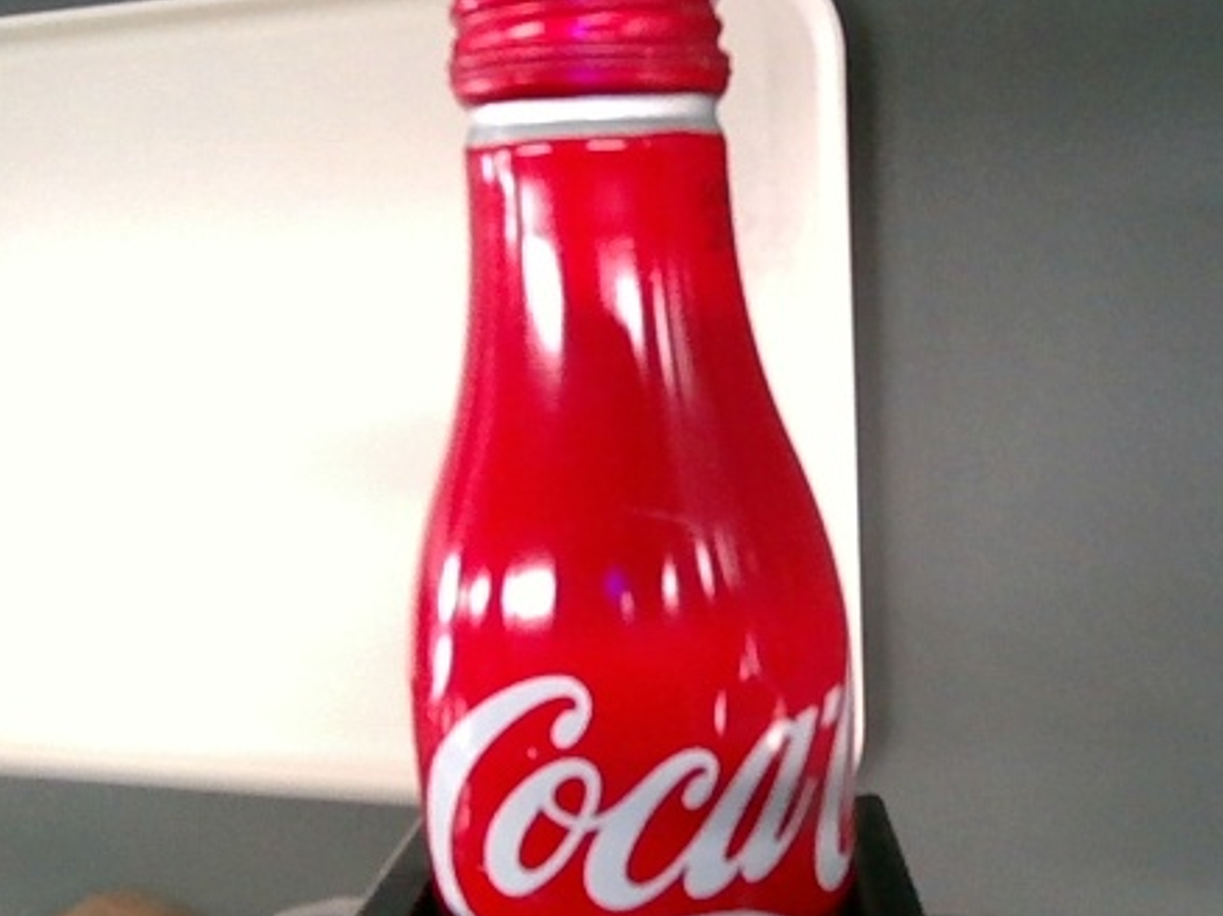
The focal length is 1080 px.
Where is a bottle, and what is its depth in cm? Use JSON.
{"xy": [635, 713], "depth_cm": 10.0}
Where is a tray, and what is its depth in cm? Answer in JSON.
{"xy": [138, 249], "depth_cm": 36.0}
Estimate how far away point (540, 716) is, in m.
0.10
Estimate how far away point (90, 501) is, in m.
0.39
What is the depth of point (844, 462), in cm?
32.8
